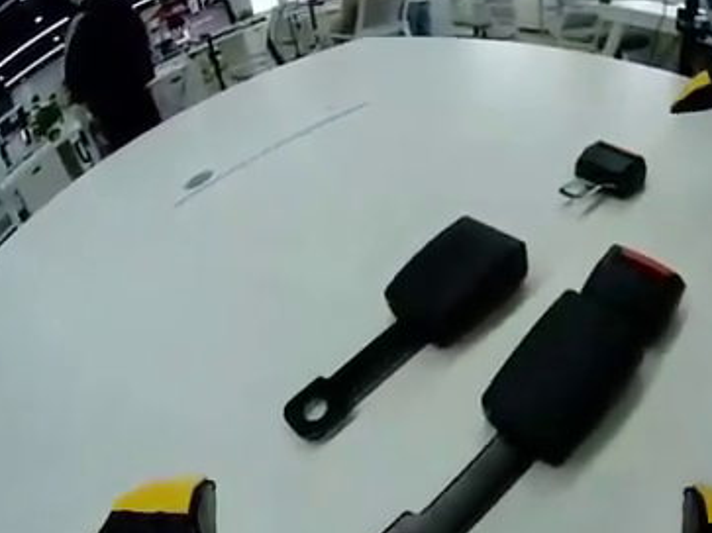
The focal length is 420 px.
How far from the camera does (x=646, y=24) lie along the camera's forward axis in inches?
53.02

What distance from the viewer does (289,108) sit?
0.605 meters

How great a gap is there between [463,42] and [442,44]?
0.150ft

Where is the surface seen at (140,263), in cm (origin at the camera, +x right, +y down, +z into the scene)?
(-21.6, -0.5, 37.5)

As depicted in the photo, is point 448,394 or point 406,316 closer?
point 448,394

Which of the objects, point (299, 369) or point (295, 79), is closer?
point (299, 369)

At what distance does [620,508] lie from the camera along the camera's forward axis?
0.415 ft

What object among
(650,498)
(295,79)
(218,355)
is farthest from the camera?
(295,79)

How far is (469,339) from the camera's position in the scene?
0.216 metres

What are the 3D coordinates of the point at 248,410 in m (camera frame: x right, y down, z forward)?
(-0.063, 0.079, 0.219)

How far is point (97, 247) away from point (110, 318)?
0.554 ft

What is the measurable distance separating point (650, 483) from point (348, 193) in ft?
1.020

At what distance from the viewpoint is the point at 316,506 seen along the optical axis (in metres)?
0.169

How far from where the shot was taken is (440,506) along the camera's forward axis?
15.1 cm

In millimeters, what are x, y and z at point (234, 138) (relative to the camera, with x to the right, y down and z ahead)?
(-181, -183, 567)

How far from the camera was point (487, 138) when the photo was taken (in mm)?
389

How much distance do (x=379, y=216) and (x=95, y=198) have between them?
52.8 centimetres

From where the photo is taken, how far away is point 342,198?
357mm

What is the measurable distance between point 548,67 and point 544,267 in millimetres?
477

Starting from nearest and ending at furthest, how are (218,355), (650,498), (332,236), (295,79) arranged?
1. (650,498)
2. (218,355)
3. (332,236)
4. (295,79)

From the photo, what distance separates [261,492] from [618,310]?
0.200 m

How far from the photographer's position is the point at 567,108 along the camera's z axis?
1.371ft
